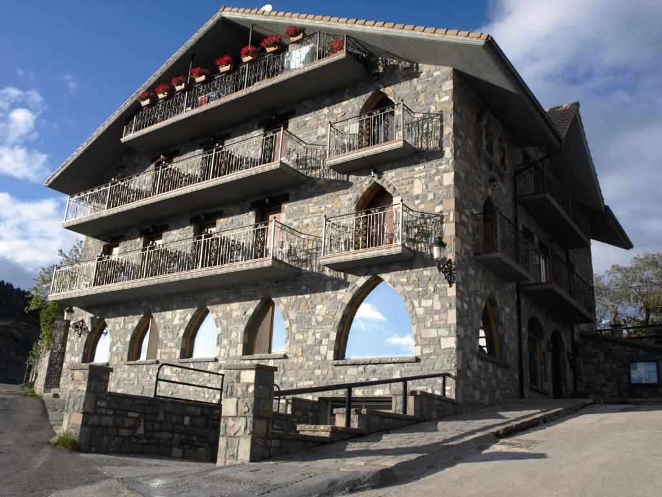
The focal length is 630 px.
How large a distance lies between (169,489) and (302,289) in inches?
339

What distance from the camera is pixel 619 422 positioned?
11094 mm

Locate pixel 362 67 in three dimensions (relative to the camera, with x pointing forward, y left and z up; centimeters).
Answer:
(1595, -79, 456)

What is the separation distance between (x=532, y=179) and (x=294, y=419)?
10828 millimetres

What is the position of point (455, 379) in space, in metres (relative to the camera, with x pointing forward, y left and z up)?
(12.52, -2.46, -2.59)

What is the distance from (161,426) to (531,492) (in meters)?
7.26

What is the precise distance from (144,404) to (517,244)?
32.4 ft

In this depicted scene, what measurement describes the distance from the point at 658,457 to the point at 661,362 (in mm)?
12577

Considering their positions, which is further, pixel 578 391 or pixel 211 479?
pixel 578 391

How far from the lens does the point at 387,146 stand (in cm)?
1429

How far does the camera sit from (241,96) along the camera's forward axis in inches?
688

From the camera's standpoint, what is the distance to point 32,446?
1029 centimetres

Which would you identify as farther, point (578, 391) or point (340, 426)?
point (578, 391)

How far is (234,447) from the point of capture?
8484mm

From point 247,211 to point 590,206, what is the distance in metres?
13.6

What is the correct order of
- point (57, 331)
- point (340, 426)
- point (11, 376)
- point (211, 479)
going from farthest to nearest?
point (11, 376), point (57, 331), point (340, 426), point (211, 479)

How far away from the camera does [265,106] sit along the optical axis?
1794cm

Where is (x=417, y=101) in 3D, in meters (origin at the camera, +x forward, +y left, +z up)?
(15.16, -2.07, 3.51)

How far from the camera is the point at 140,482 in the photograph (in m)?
7.43

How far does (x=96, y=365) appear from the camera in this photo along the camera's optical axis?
430 inches

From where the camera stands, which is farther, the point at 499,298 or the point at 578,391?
the point at 578,391

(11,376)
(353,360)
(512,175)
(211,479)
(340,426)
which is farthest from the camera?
(11,376)

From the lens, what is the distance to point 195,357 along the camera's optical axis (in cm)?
1683
